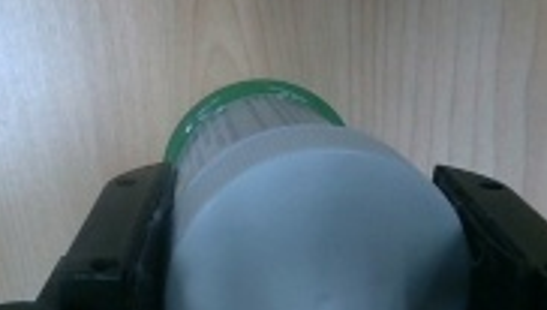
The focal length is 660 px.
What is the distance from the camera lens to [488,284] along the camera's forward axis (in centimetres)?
8.4

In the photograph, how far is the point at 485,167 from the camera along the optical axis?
0.253 m

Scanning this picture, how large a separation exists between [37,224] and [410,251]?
0.182 m

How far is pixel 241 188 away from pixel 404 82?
0.562 feet

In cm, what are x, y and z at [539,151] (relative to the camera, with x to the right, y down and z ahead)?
(10.1, -0.1, 25.4)

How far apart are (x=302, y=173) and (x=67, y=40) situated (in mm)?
162

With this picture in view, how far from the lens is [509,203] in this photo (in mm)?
94

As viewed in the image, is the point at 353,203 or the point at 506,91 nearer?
the point at 353,203

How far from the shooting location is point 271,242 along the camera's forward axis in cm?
7.8

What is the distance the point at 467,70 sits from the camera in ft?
0.792

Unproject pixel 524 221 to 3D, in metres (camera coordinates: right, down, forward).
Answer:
(0.033, 0.009, 0.088)

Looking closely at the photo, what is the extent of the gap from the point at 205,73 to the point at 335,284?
0.516 feet

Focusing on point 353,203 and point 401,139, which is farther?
point 401,139

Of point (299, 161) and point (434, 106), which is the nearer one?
point (299, 161)

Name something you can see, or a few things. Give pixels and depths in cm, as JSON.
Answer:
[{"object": "grey round canister", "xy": [308, 281], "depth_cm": 7.9}]

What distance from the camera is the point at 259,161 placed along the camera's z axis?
0.261 feet

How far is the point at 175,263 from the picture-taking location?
7.9cm

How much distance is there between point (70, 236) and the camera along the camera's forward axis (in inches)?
9.26
